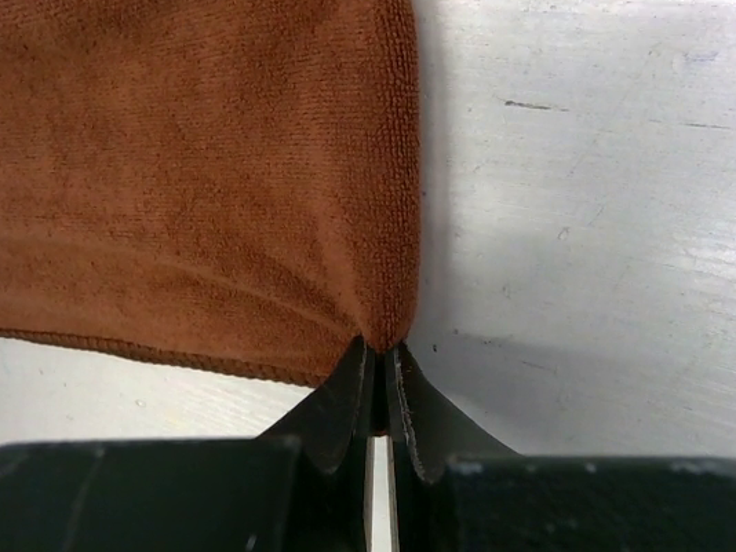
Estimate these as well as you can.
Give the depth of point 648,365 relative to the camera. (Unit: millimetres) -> Around 123 millimetres
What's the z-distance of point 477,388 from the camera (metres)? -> Around 0.145 metres
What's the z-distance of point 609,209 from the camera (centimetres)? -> Around 11.6 centimetres
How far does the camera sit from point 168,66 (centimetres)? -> Around 14.6 centimetres
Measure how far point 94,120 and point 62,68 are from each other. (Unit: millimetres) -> Around 17 millimetres
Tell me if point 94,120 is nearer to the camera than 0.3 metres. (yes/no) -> Yes
